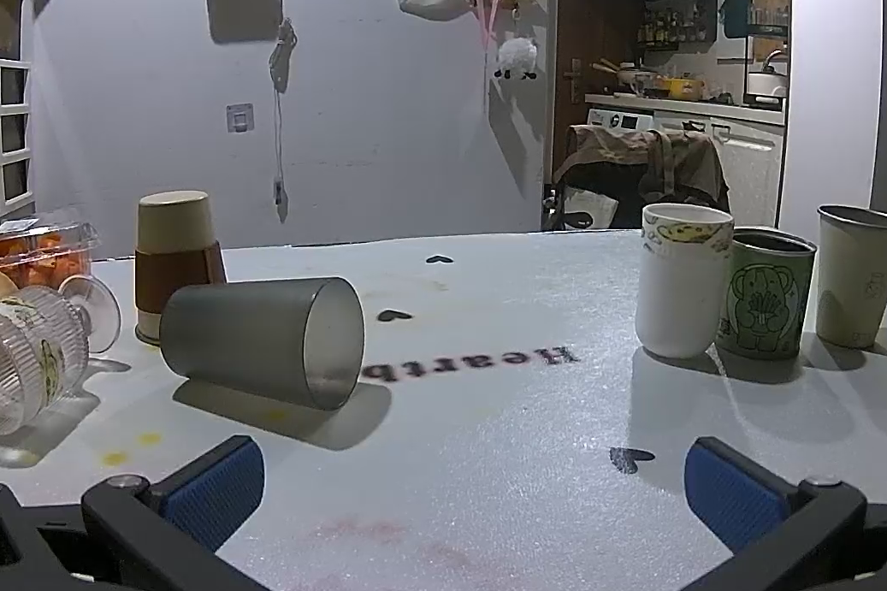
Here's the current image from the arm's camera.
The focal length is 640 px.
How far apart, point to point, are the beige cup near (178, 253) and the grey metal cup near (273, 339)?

about 6.2 in

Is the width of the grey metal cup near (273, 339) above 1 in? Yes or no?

yes

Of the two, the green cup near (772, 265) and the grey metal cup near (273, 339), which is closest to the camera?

the grey metal cup

